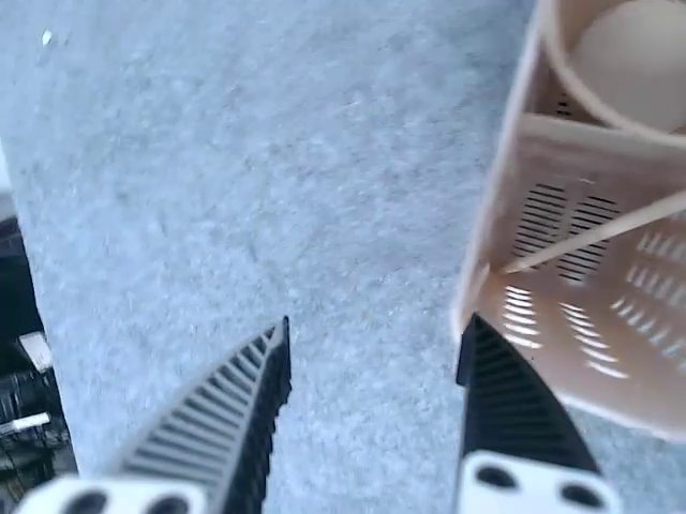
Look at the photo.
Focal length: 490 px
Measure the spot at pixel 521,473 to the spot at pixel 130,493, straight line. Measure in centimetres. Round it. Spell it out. Six centimetres.
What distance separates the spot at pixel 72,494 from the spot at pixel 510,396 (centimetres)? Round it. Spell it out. Eight centimetres.
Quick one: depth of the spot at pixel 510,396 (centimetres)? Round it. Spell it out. Nine centimetres.
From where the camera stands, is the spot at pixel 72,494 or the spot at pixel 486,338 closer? The spot at pixel 72,494.
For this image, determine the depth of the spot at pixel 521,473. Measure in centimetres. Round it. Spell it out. Seven centimetres.
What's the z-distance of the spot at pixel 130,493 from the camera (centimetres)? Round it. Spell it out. Seven centimetres.
